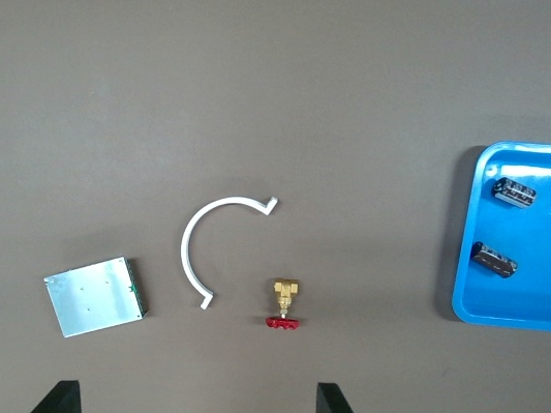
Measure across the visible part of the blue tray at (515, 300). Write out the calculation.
Actual span: about 26.4 cm
Opposite edges: (501, 142), (501, 325)
Span in pixels = 325 - 142 = 183 px
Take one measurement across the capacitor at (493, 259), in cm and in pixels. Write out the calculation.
Actual span: about 6.8 cm
Opposite edges: (471, 247), (514, 272)
Span in pixels = sqrt((514 - 471)^2 + (272 - 247)^2) = 50 px
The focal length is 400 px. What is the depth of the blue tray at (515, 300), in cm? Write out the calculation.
Depth = focal length * actual span / span in pixels = 400 * 26.4 / 183 = 57.7 cm
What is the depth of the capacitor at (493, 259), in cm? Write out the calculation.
Depth = focal length * actual span / span in pixels = 400 * 6.8 / 50 = 54.4 cm
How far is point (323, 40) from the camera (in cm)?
56.9
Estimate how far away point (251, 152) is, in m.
0.598
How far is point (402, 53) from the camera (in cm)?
56.6
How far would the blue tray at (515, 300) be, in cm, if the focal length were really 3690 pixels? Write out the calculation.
Depth = focal length * actual span / span in pixels = 3690 * 26.4 / 183 = 532.3 cm
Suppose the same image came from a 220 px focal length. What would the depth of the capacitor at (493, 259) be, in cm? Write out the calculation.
Depth = focal length * actual span / span in pixels = 220 * 6.8 / 50 = 29.9 cm
